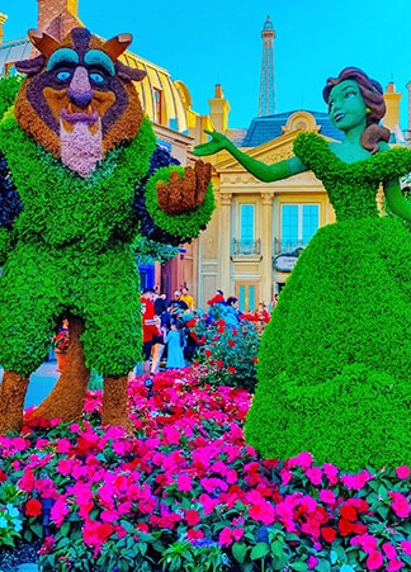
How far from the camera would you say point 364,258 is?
3.43 m

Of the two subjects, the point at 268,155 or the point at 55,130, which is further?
the point at 268,155

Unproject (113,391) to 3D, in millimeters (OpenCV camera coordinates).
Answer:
(-564, 646, 4412)

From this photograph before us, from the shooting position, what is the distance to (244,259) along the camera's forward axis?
2857 cm

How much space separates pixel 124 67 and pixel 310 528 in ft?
9.60

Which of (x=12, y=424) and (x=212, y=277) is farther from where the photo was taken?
(x=212, y=277)

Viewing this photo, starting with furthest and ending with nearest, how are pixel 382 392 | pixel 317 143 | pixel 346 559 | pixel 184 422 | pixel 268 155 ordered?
pixel 268 155
pixel 184 422
pixel 317 143
pixel 382 392
pixel 346 559

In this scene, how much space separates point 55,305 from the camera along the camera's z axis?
420 centimetres

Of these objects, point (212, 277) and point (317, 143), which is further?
point (212, 277)

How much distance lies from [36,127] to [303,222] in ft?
81.8

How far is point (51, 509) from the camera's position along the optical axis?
2.93 meters

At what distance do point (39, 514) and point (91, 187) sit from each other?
1941mm

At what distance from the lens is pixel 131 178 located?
166 inches

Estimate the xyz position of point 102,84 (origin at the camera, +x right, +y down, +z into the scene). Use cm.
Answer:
(-61, -119, 425)

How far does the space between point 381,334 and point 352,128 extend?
1.36 metres

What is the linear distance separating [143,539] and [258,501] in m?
0.47

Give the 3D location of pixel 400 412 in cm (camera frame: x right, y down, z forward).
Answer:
(85, 55, 311)

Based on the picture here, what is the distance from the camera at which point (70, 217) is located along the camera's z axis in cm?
416

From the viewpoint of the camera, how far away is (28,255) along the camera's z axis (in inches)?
168

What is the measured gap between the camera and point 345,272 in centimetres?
347

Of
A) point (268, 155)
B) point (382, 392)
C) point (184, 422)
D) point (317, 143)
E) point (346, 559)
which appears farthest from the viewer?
point (268, 155)

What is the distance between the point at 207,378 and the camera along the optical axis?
25.7 feet

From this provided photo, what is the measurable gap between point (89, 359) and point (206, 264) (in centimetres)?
2448
